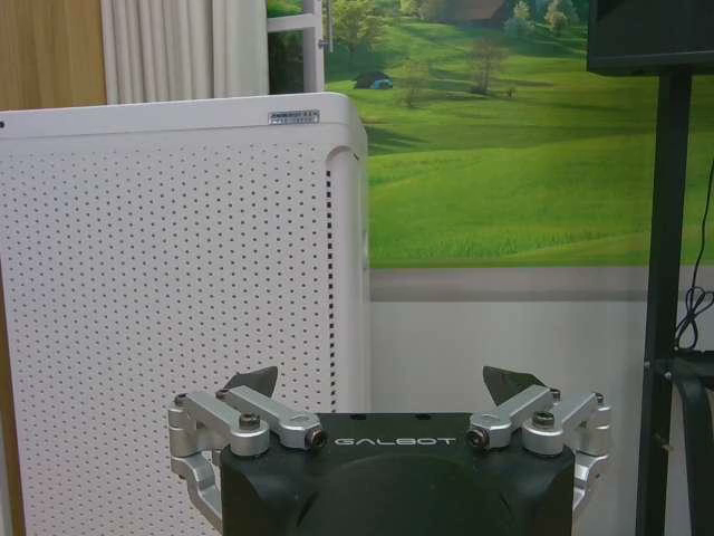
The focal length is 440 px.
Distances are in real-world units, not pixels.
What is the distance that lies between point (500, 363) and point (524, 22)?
0.820 metres

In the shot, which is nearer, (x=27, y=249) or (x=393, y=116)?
(x=27, y=249)

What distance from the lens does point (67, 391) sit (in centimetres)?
68.0

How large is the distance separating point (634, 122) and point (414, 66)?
52.8 centimetres

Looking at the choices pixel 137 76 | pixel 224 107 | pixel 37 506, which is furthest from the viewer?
pixel 137 76

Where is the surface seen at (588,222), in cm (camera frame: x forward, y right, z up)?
(104.4, 55.3, 12.2)

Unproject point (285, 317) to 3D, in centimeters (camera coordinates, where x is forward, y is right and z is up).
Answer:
(62.0, -10.2, -6.2)

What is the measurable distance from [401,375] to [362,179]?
59.6cm

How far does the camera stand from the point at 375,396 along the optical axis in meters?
1.168

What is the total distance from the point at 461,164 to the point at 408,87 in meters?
0.228

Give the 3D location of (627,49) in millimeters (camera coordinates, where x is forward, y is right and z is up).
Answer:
(758, 472, 391)

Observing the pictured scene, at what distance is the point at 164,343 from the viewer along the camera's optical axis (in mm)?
648

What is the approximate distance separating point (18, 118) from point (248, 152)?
1.162ft

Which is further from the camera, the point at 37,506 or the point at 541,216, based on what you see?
the point at 541,216

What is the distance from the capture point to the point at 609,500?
110.7 centimetres

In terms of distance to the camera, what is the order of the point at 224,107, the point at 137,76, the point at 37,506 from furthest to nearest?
the point at 137,76 > the point at 37,506 > the point at 224,107

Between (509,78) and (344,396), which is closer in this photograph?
(344,396)

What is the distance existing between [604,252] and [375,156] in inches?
23.66

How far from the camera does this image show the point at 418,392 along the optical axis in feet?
3.771

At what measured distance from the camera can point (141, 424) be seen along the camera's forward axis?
2.193 ft

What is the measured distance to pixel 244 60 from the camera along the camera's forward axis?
0.984m

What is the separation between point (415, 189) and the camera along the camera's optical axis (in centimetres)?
109.5

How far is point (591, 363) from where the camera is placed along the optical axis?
42.40 inches
